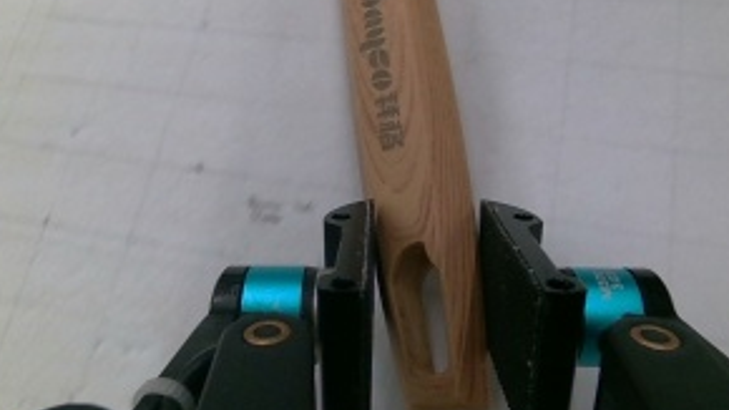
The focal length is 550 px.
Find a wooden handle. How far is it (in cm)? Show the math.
Pixel: (408, 132)
Edges: (362, 173), (464, 157)
Apparent size = sqrt((464 - 362)**2 + (173 - 157)**2) = 103 px
Physical size ~ 1.9 cm
Distance = focal length * physical size / apparent size = 550 * 1.9 / 103 = 10.1 cm
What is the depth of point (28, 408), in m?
0.12
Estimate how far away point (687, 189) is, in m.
0.11
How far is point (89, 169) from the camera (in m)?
0.14
